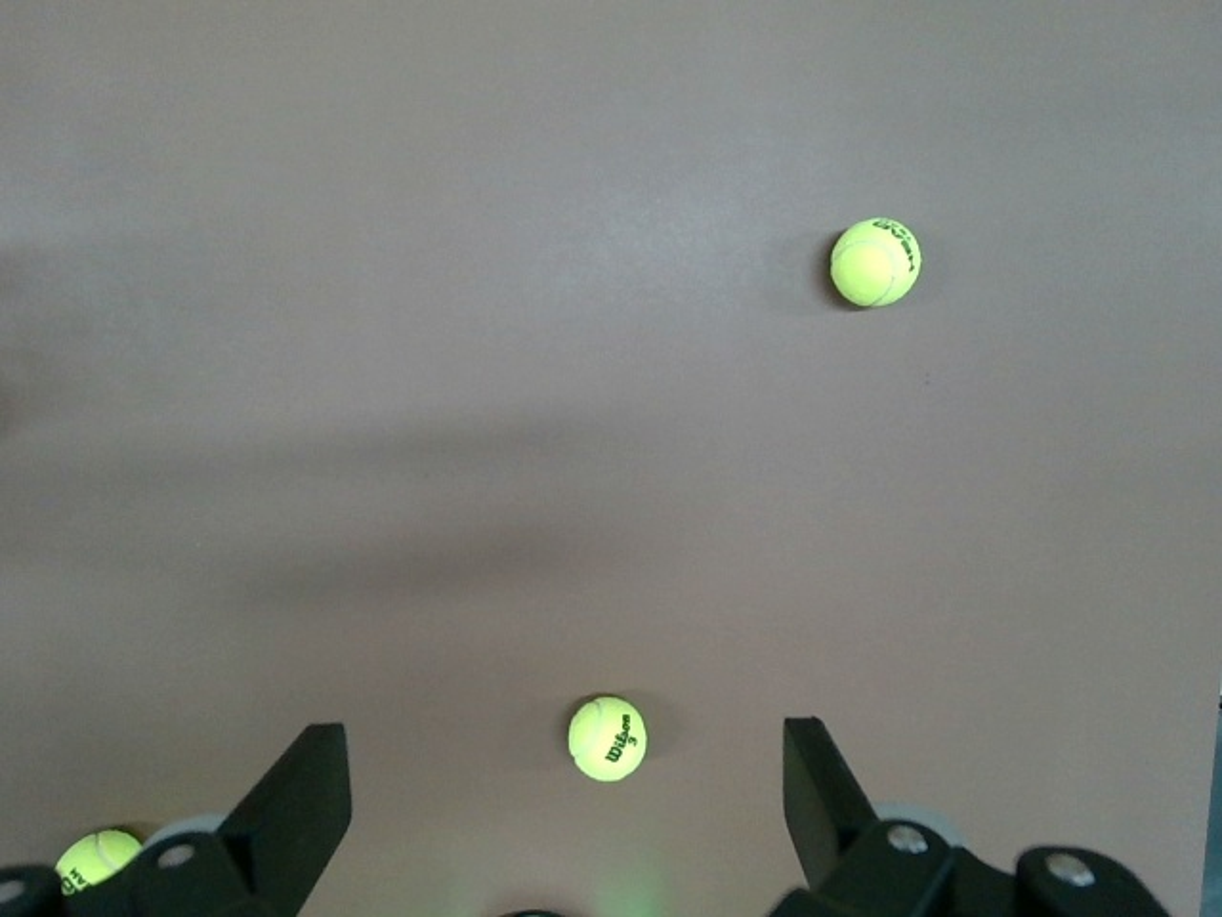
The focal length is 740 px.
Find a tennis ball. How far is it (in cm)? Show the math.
Location: (875, 256)
Opposite edges: (845, 233), (906, 293)
Span in pixels = √((906 - 845)² + (293 - 233)²) = 86 px
True span ≈ 6.6 cm
Distance from the camera = focal length × true span / span in pixels = 740 × 6.6 / 86 = 56.8 cm
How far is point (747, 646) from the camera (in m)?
0.668
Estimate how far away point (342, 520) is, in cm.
62.9
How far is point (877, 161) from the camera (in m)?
0.591
